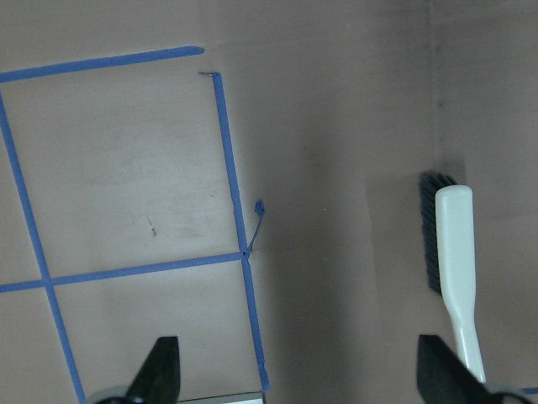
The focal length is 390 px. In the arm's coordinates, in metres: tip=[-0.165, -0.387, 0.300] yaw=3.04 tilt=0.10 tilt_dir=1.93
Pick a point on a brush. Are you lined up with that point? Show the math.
Brush: at (445, 199)
Spot straight below the gripper: (272, 201)
Gap right in the image ≈ 0.180 m
Gap up in the image ≈ 0.007 m
Image right, in the arm's axes = (cos(yaw), sin(yaw)) = (cos(3.04), sin(3.04)) = (-0.995, 0.101)
Image up, in the arm's axes = (-sin(yaw), cos(yaw)) = (-0.101, -0.995)
Move = gap right · image right + gap up · image up = 0.180 · (-0.995, 0.101) + 0.007 · (-0.101, -0.995) = (-0.180, 0.011) m
Target = tip + move = (-0.165, -0.387) + (-0.180, 0.011) = (-0.345, -0.376) m
Distance to move = √((-0.180)² + 0.011²) = 0.180 m
Lined up (within 0.02 m)? 0.180 ≥ 0.02, so no
